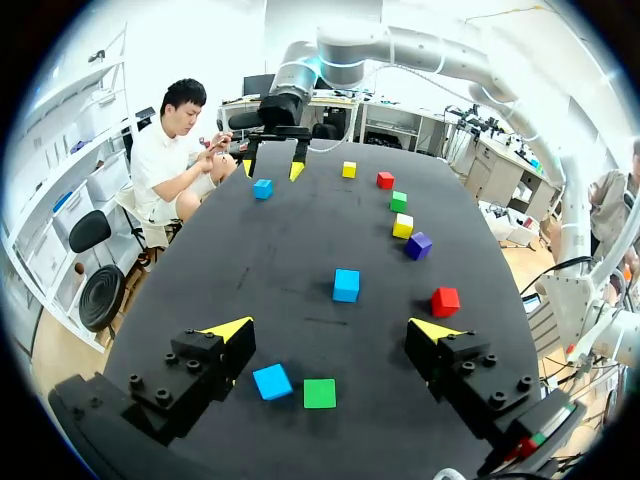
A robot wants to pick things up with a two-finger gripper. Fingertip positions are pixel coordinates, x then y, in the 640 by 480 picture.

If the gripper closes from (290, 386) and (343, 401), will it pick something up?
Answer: No

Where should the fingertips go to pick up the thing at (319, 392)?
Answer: [[317, 419], [322, 370]]

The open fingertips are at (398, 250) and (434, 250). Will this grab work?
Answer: Yes

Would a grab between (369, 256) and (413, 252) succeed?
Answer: No

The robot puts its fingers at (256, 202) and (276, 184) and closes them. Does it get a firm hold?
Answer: Yes

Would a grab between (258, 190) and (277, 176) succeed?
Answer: No

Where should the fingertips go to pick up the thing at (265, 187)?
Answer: [[249, 190], [279, 194]]

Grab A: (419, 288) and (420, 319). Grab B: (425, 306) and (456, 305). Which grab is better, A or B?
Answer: B

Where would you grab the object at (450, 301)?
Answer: [[422, 300], [459, 310]]

